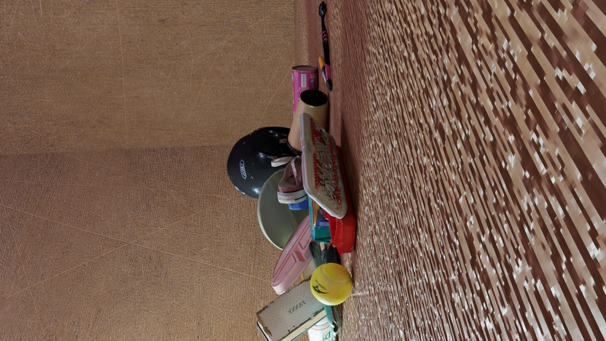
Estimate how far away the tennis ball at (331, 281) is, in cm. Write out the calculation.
Opposite edges: (331, 262), (331, 305)
True span across the view ≈ 6.7 cm
Span in the image = 305 − 262 = 43 px
Focal length ≈ 430 px
Depth = focal length × true span ÷ span in the image = 430 × 6.7 ÷ 43 = 67.0 cm
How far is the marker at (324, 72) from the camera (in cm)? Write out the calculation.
Opposite edges: (320, 56), (331, 91)
True span across the view ≈ 7.3 cm
Span in the image = √((331 − 320)² + (91 − 56)²) = 37 px
Depth = focal length × true span ÷ span in the image = 430 × 7.3 ÷ 37 = 84.8 cm
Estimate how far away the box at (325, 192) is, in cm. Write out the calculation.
Opposite edges: (310, 115), (341, 253)
True span across the view ≈ 21.9 cm
Span in the image = √((341 − 310)² + (253 − 115)²) = 141 px
Depth = focal length × true span ÷ span in the image = 430 × 21.9 ÷ 141 = 66.8 cm
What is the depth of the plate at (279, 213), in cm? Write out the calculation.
Opposite edges: (282, 169), (280, 249)
True span across the view ≈ 22.2 cm
Span in the image = √((282 − 280)² + (249 − 169)²) = 80 px
Depth = focal length × true span ÷ span in the image = 430 × 22.2 ÷ 80 = 119.3 cm
